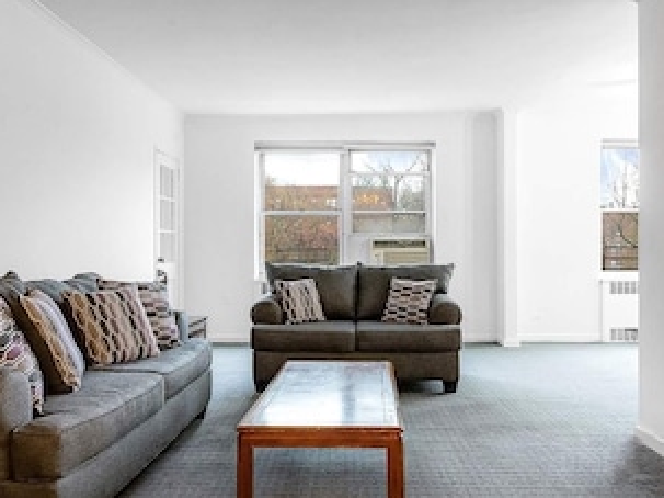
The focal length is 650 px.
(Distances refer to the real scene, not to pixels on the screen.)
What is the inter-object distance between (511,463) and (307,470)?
1.04 meters

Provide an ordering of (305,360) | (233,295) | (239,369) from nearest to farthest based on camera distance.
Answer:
(305,360)
(239,369)
(233,295)

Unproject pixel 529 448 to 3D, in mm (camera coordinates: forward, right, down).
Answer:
(3594, 1093, 1103)

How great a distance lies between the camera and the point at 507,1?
3.99 metres

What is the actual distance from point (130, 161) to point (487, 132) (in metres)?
3.94

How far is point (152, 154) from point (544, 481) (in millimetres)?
4734

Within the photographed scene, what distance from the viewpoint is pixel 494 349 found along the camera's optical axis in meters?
6.96

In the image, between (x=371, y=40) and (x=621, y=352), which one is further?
(x=621, y=352)

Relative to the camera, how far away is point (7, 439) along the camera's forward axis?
2242 mm

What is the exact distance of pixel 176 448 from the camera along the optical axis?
11.9 feet

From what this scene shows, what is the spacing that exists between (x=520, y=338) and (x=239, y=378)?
11.4 ft

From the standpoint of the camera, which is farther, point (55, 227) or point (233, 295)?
point (233, 295)

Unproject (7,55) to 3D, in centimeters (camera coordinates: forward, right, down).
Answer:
(377, -186, -111)

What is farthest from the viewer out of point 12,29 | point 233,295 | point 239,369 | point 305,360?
point 233,295

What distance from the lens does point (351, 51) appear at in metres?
5.04

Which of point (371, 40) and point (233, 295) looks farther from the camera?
point (233, 295)

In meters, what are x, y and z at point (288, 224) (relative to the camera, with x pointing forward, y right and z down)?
(7.65, -0.51, -0.28)

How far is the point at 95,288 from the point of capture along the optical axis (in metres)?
4.09

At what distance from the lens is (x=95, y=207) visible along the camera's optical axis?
499 cm

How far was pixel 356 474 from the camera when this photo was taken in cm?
321

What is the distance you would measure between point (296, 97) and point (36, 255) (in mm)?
3336

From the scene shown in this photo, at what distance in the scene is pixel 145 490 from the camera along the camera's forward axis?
3.02m

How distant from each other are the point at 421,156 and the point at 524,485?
16.4ft
